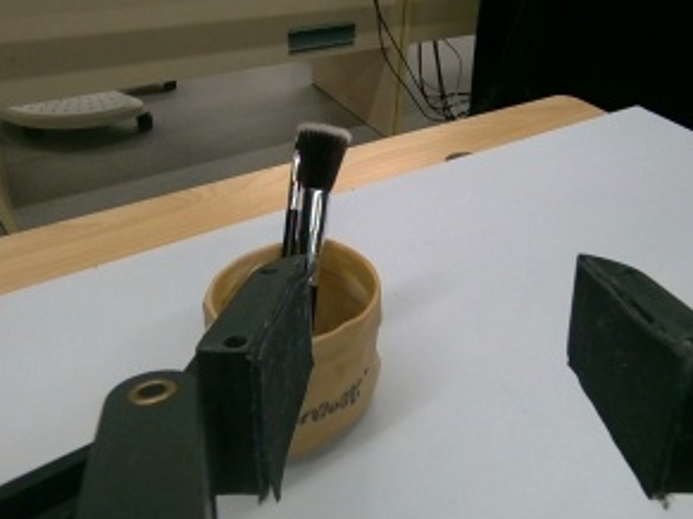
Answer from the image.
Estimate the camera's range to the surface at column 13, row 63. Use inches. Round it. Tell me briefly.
Measured from the camera, the surface at column 13, row 63 is 46 inches away.
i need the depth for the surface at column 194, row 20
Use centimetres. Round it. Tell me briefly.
The camera sees the surface at column 194, row 20 at a depth of 130 centimetres.
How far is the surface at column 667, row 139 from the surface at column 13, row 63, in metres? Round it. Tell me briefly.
The surface at column 667, row 139 and the surface at column 13, row 63 are 1.27 metres apart.
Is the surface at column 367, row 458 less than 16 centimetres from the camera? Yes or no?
No.
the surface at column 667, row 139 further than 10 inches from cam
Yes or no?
Yes.
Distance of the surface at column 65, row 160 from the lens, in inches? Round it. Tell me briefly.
In camera coordinates, the surface at column 65, row 160 has a depth of 65 inches.
